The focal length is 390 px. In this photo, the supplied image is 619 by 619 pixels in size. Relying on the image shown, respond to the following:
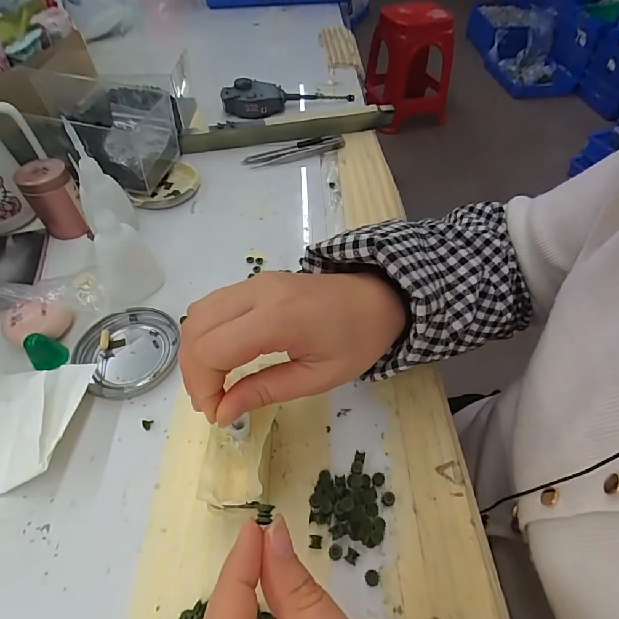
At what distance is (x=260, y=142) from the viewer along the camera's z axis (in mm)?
503

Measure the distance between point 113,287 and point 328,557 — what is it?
0.841 ft

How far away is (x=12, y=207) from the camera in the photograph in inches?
15.11

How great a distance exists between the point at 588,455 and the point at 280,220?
321mm

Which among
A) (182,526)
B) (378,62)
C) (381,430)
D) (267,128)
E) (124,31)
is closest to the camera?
(182,526)

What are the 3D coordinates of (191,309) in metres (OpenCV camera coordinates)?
(-0.065, 0.000, 0.214)

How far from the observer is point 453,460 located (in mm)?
253

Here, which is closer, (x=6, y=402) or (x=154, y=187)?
(x=6, y=402)

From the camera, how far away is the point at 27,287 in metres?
0.310

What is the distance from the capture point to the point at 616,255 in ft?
0.720

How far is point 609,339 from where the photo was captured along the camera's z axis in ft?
0.694

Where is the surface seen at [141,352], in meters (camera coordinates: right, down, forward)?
(-0.133, 0.034, 0.307)

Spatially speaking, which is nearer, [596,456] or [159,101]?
[596,456]

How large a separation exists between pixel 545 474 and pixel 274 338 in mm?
170

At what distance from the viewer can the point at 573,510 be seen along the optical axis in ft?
0.644

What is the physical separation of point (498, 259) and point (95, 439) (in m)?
0.317

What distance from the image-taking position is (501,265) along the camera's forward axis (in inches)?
11.50

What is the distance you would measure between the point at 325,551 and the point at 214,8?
3.620 feet

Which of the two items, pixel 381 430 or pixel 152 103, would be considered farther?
pixel 152 103

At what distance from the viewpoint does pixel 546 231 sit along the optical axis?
29.3 centimetres

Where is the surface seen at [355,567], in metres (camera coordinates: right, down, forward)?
(0.026, 0.144, 0.217)

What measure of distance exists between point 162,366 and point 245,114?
39.9 centimetres

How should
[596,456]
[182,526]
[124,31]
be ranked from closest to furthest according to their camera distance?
[596,456], [182,526], [124,31]
